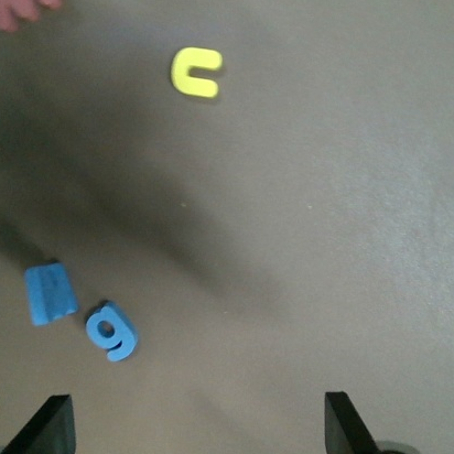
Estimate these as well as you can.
If a robot used the yellow c-shaped letter located at (181, 72)'s position as its estimate of where the blue block letter located at (50, 291) is, which way would that estimate be off in the image, right or left? Right.
Zoomed in at the bottom of this image and scrolling up, which of the yellow c-shaped letter located at (181, 72) or the blue block letter located at (50, 291) comes into view first? The blue block letter.
In the camera's image, would moving the yellow c-shaped letter located at (181, 72) straight to the right head it toward the blue block letter located at (50, 291)? No.
